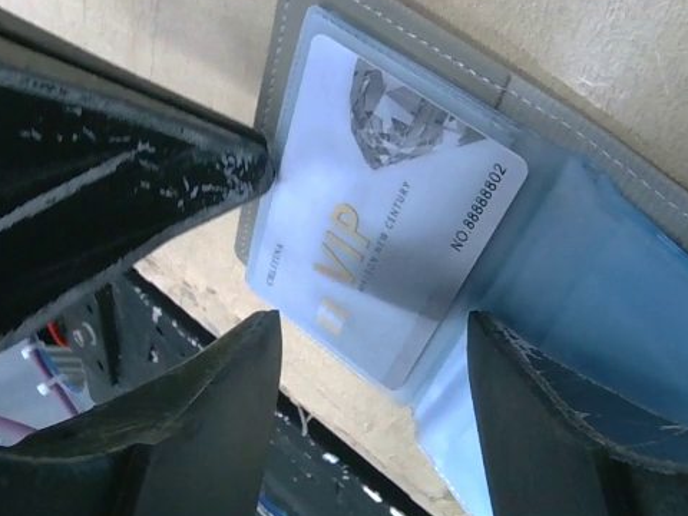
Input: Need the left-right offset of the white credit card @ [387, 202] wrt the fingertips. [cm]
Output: 0.4 cm to the right
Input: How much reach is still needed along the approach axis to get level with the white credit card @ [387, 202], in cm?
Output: approximately 2.1 cm
